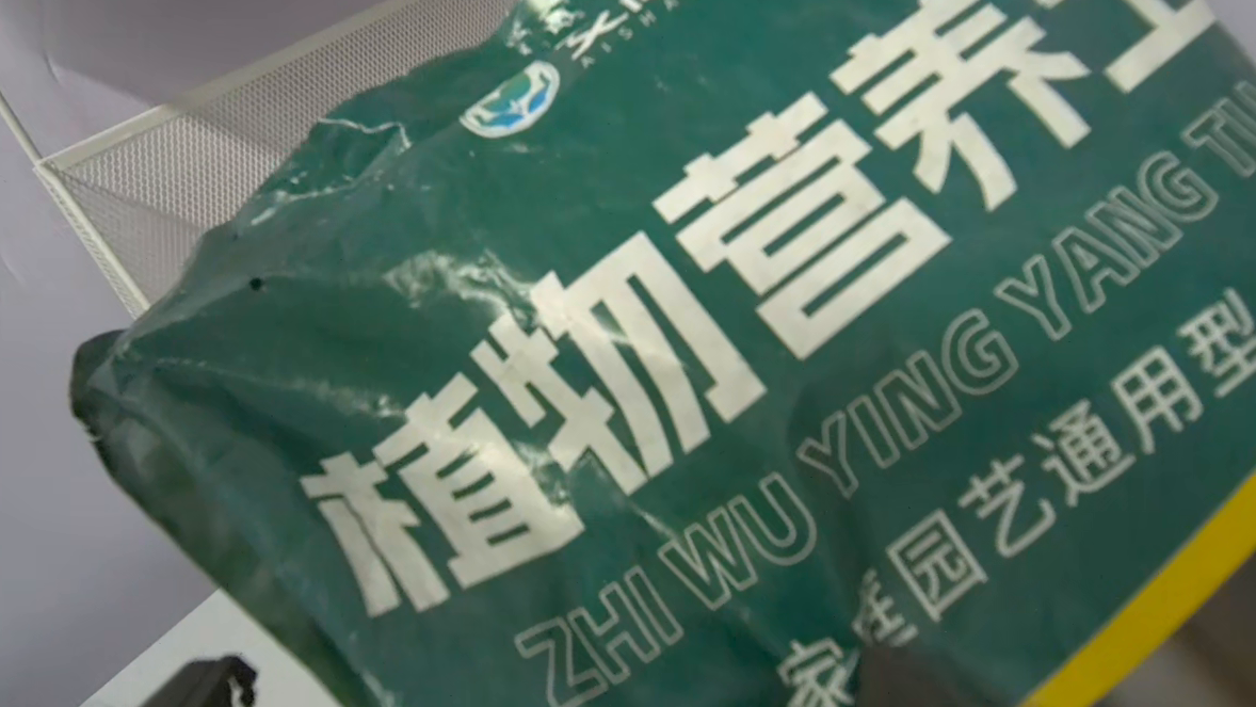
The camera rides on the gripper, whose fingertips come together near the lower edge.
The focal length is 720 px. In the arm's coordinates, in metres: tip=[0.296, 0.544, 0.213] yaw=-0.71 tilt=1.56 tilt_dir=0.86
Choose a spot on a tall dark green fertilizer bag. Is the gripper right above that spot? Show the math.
Tall dark green fertilizer bag: pixel (815, 366)
Going straight down, the gripper lands at: (540, 691)
Gap right in the picture ~ 0.045 m
Gap up in the picture ~ 0.018 m
Picture right, in the arm's axes = (cos(yaw), sin(yaw)) = (cos(-0.71), sin(-0.71)) = (0.758, -0.652)
Picture up, in the arm's axes = (-sin(yaw), cos(yaw)) = (0.652, 0.758)
Move = gap right * picture right + gap up * picture up = 0.045 * (0.758, -0.652) + 0.018 * (0.652, 0.758) = (0.046, -0.016) m
Target = tip + move = (0.296, 0.544) + (0.046, -0.016) = (0.342, 0.528) m
Length of the move = sqrt(0.046**2 + (-0.016)**2) = 0.049 m
Lined up (within 0.02 m)? 0.049 >= 0.02, so no
